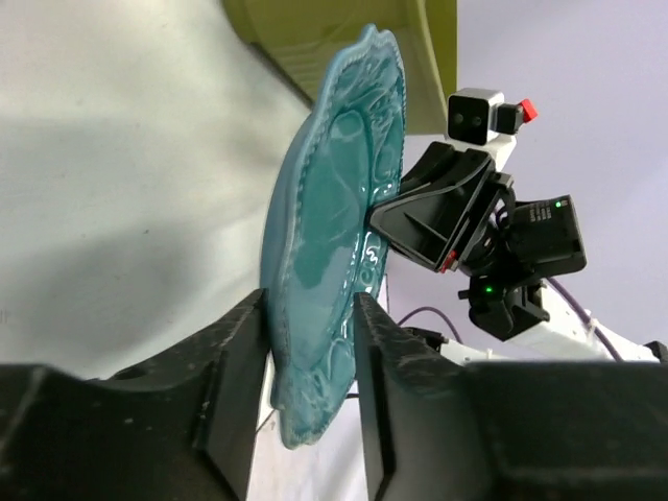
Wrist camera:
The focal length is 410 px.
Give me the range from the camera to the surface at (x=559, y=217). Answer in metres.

approx. 0.352 m

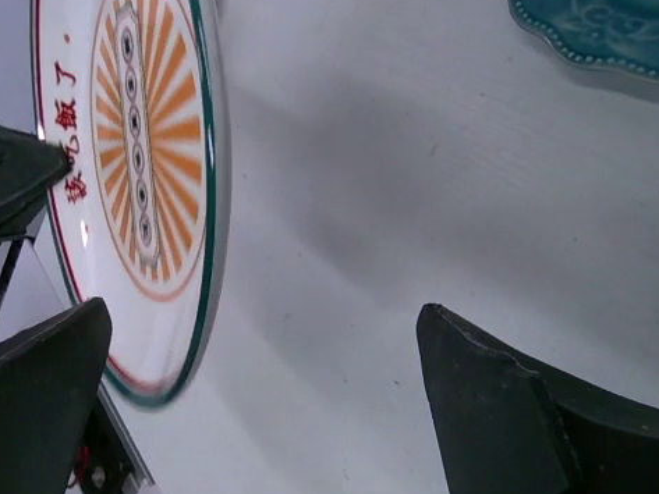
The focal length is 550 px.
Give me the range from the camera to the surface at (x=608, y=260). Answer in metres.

approx. 0.260 m

